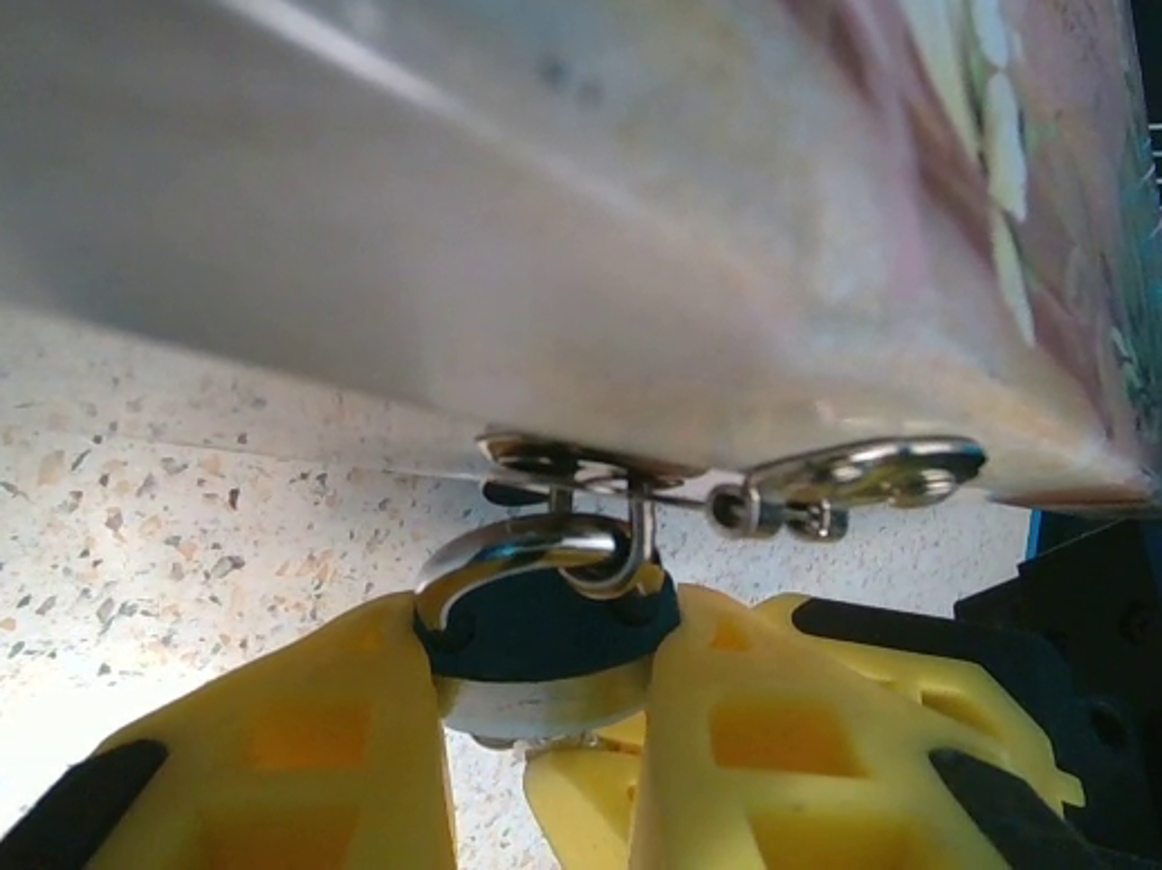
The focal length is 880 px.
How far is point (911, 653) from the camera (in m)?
0.12
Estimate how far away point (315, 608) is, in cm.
16.6
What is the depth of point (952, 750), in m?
0.06
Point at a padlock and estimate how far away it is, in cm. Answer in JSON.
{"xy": [539, 655], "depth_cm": 7.7}
